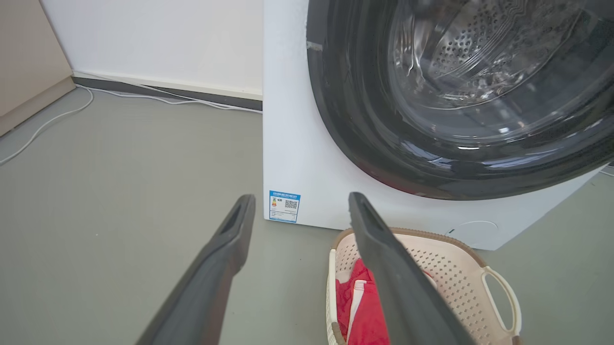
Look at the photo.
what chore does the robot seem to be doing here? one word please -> laundry
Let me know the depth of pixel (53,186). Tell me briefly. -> Pixel (53,186) is at a depth of 22.3 inches.
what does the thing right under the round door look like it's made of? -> it looks like cream-colored plastic with lots of little holes in it.
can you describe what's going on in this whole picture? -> a white front-loading washing machine with a big dark round door stands on a plain grey floor, with a cream basket holding something red in front of it. two dark gripper fingers reach in from the bottom, and a white cable runs along the wall on the left.
